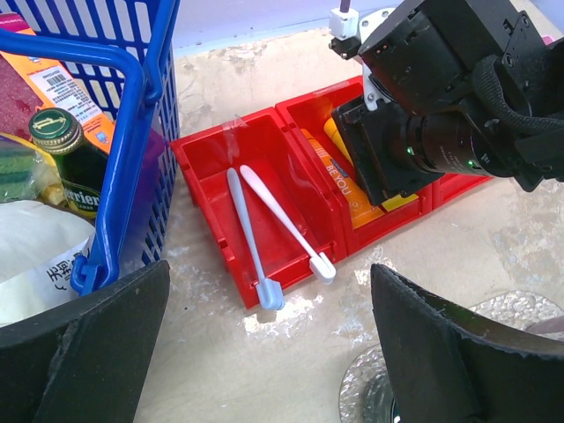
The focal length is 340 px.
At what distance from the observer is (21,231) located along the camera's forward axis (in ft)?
0.588

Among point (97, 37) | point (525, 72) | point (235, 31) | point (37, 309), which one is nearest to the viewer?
point (37, 309)

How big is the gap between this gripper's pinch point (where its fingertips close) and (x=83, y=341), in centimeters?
7.7

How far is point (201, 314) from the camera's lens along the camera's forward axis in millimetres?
357

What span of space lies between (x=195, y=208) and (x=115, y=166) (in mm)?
230

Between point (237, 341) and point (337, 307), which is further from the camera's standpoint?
point (337, 307)

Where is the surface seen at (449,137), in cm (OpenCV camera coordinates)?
(10.2, -4.8, 21.4)

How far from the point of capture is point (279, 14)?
1.809 feet

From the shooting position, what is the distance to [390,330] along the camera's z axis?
119 mm

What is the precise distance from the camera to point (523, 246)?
430mm

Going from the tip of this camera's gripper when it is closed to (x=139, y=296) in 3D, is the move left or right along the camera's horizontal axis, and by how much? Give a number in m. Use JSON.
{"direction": "left", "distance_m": 0.042}

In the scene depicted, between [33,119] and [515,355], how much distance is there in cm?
26.1

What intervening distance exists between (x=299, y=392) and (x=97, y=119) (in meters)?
0.324

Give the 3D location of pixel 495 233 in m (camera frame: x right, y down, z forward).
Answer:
(0.265, 0.024, 0.434)

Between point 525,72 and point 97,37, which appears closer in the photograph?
point 525,72

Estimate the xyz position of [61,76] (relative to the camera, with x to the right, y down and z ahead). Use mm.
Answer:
(-200, -122, 300)

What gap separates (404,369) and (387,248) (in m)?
0.314

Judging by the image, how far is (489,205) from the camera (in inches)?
17.73

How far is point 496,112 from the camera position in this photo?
0.178 m

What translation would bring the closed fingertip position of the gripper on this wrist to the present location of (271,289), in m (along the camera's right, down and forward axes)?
(-0.007, 0.046, 0.174)

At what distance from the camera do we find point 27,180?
0.275 metres

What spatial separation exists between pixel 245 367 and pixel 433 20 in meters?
0.324

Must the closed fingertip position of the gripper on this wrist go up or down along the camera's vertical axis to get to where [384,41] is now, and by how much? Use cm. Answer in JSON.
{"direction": "up", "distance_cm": 11.8}

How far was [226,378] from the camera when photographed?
335 millimetres

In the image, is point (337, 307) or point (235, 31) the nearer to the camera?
point (337, 307)

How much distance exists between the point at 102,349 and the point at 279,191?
33.5cm

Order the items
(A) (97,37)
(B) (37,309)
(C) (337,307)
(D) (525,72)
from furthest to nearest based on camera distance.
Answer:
(C) (337,307) > (A) (97,37) > (D) (525,72) > (B) (37,309)
